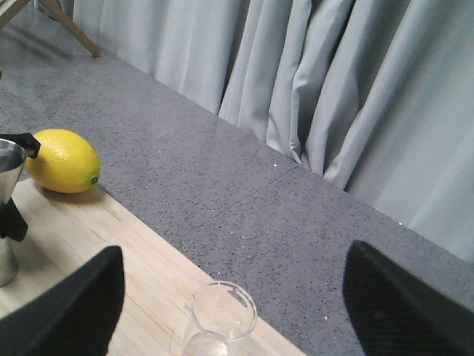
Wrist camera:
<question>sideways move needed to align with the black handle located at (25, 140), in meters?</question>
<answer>Left: 0.186 m.</answer>
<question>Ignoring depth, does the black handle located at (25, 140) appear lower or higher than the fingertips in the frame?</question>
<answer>Higher.</answer>
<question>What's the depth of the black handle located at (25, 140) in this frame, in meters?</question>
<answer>Approximately 0.322 m.</answer>
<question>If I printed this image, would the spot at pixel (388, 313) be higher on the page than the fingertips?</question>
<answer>No.</answer>
